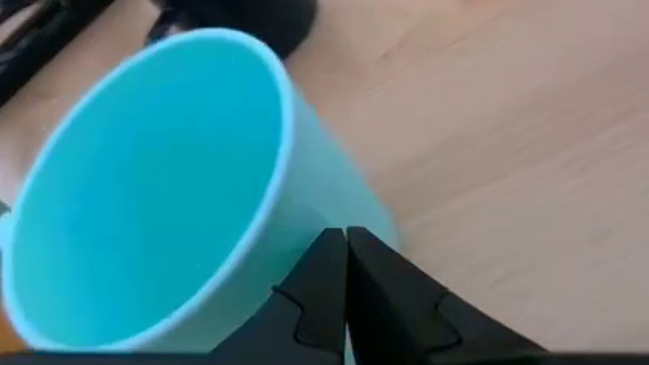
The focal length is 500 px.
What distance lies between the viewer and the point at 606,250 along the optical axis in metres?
0.150

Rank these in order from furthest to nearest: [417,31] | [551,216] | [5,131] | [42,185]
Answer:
[5,131], [417,31], [551,216], [42,185]

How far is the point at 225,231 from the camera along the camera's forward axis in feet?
0.591

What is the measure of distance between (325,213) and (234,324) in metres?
0.031

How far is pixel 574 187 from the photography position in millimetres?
162

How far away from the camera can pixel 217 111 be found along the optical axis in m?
0.150

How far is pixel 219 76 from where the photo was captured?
13.8 centimetres

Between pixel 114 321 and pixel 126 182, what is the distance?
0.042 meters

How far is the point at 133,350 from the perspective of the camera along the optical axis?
0.090 metres

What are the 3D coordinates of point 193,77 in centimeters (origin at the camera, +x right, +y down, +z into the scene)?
(-3.8, -3.0, 14.0)

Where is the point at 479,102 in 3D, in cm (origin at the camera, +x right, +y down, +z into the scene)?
(5.8, -3.0, 19.2)

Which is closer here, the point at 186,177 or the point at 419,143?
the point at 186,177

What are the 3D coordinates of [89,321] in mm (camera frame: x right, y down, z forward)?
(-63, 37, 130)

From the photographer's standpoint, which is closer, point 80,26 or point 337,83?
point 337,83

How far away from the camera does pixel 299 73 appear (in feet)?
1.016

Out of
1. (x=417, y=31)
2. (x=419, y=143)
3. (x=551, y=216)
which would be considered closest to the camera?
(x=551, y=216)

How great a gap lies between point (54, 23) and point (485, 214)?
0.467 metres

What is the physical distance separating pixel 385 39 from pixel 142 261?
0.642 feet

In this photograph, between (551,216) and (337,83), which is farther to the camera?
(337,83)

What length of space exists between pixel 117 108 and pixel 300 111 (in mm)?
66

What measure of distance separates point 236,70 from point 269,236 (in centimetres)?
5.6

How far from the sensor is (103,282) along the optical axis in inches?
5.65

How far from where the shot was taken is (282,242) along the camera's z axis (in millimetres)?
101
